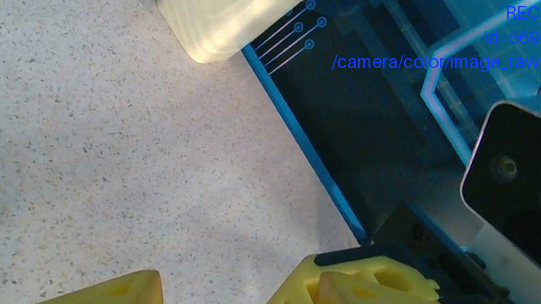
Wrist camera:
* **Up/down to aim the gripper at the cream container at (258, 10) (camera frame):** Up.
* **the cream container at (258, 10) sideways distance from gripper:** Right by 2.2 centimetres.
